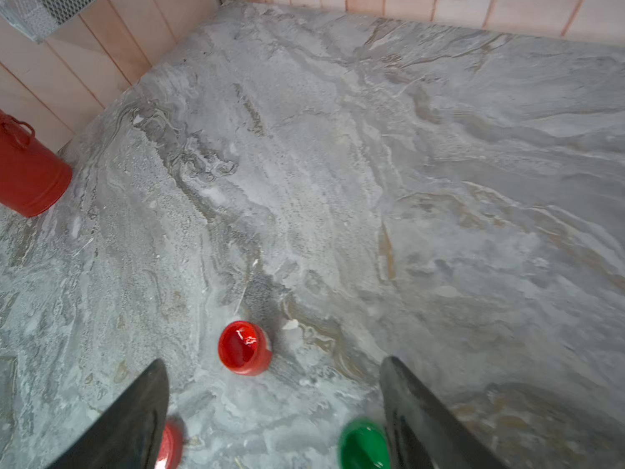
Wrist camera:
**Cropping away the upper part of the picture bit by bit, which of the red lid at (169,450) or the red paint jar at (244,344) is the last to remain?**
the red lid

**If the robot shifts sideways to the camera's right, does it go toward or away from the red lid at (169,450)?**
away from

